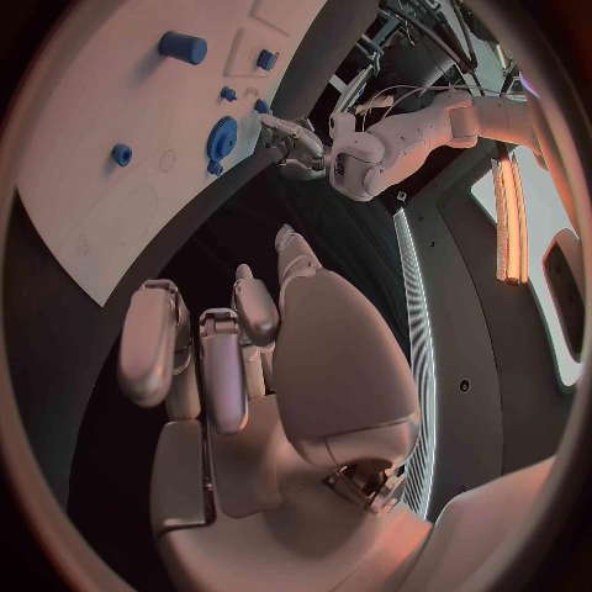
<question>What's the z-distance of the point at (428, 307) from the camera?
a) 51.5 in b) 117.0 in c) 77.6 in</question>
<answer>a</answer>
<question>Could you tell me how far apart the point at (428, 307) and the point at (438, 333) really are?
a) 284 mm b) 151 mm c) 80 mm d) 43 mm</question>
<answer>a</answer>
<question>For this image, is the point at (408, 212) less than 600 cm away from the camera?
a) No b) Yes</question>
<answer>b</answer>
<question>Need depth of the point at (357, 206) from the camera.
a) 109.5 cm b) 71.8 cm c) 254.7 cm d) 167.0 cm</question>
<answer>d</answer>
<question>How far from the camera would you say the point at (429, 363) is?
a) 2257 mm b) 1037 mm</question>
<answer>b</answer>
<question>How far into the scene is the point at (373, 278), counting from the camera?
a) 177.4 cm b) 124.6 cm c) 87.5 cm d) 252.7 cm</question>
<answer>b</answer>
